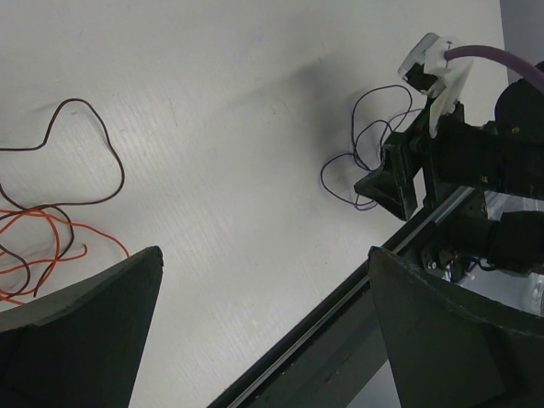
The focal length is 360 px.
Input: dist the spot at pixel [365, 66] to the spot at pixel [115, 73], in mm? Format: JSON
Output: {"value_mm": 290}
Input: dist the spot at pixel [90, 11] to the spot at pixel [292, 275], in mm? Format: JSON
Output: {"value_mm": 309}
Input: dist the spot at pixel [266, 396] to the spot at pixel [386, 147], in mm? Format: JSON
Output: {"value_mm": 302}
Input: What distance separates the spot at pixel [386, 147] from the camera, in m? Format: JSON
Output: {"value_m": 0.325}
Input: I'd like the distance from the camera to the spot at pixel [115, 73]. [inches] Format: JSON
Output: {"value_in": 11.0}
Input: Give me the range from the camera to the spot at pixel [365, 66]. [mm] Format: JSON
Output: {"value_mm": 439}
